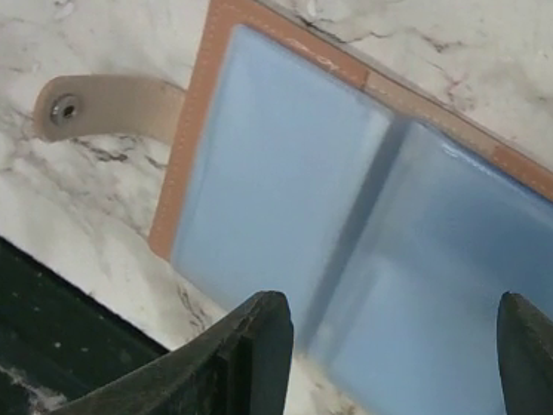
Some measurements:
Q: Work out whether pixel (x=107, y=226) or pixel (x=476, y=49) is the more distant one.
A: pixel (x=107, y=226)
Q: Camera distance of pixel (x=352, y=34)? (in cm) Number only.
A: 19.2
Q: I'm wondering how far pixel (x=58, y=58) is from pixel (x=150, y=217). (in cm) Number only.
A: 7.0
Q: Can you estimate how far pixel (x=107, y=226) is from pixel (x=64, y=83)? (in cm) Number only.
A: 8.2
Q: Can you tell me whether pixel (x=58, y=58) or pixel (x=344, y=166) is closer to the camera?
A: pixel (x=344, y=166)
